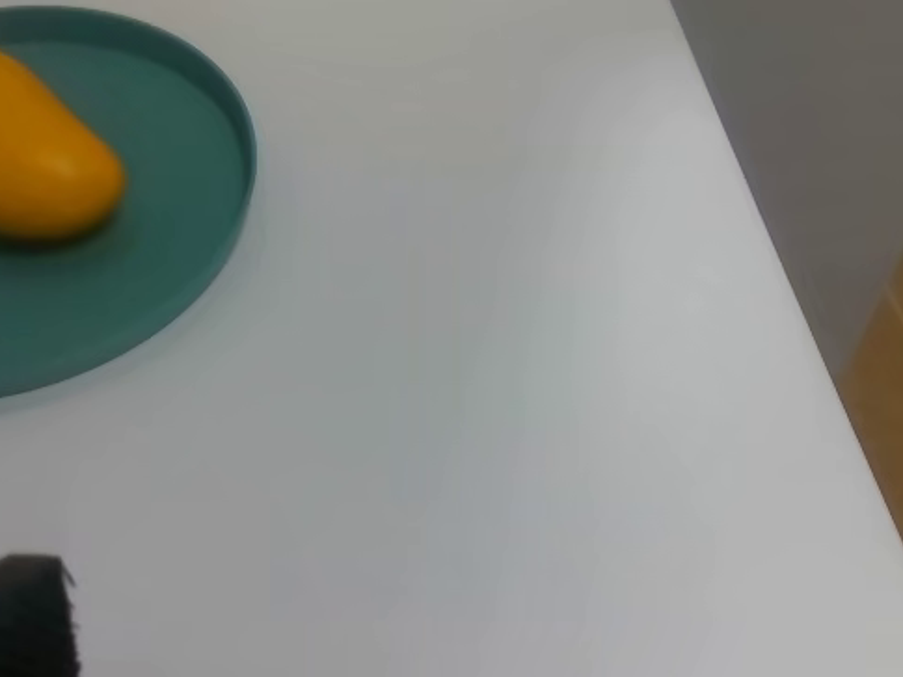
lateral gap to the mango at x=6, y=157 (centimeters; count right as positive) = -19.2
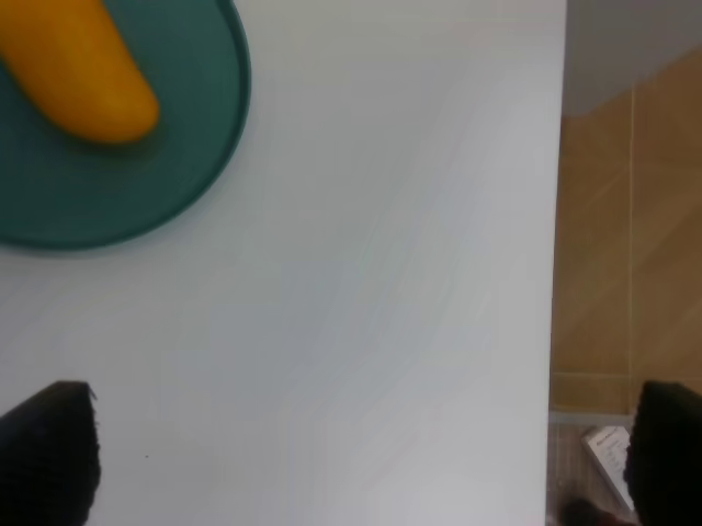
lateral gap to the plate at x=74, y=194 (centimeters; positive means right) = -16.7
